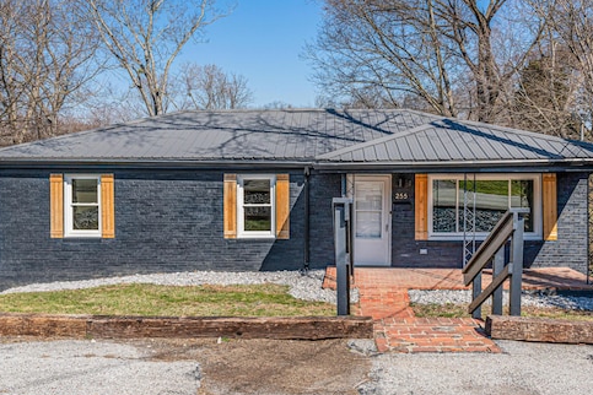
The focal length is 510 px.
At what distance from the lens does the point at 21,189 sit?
37.7 feet

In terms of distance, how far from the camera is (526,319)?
206 inches

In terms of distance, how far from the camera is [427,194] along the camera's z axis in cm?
1109

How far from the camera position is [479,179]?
11125mm

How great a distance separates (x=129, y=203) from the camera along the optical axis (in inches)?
452

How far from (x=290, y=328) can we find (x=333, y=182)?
6.42 m

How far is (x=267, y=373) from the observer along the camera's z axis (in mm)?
4392

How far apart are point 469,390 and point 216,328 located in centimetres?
245

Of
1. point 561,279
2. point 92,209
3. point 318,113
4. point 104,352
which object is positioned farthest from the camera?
point 318,113

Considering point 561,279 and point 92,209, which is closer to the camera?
point 561,279

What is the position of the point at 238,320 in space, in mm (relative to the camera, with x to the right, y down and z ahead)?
(-585, 1248, 5246)

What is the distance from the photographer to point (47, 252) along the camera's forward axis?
11.6 meters

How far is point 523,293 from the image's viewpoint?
8834 millimetres

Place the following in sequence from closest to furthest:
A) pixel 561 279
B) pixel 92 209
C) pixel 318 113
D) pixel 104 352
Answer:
1. pixel 104 352
2. pixel 561 279
3. pixel 92 209
4. pixel 318 113

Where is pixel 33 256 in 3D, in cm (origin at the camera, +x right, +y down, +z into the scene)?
(-591, 133, 1155)

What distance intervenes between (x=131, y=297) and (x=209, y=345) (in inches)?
180

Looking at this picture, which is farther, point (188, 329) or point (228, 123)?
point (228, 123)

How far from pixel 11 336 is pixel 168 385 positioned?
7.35 ft

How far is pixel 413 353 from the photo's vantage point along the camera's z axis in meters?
4.94

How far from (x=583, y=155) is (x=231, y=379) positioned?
8471 millimetres

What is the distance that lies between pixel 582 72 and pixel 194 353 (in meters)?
10.4

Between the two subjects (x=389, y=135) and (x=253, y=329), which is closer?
(x=253, y=329)

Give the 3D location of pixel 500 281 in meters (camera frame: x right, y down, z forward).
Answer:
(2.27, 0.93, 5.75)
